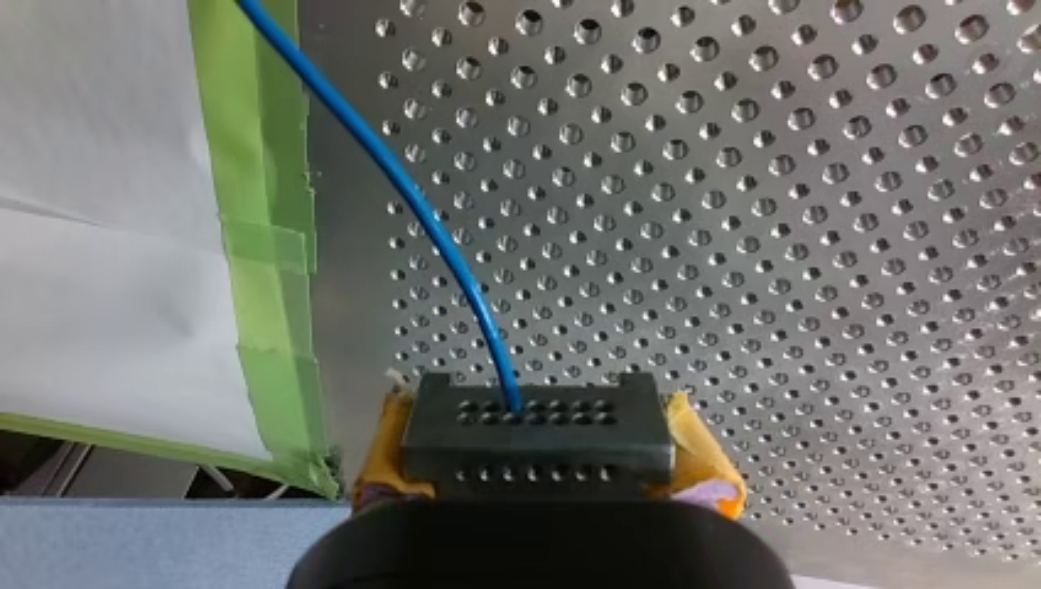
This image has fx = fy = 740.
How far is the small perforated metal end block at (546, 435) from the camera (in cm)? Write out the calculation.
Physical span ≈ 4.0 cm
Edge pixels: (406, 435), (669, 435)
Apparent span = 669 - 406 = 263 px
Distance from the camera = focal length * physical span / apparent span = 740 * 4.0 / 263 = 11.3 cm
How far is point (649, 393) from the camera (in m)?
0.120
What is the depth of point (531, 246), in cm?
32.4
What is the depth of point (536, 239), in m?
0.321
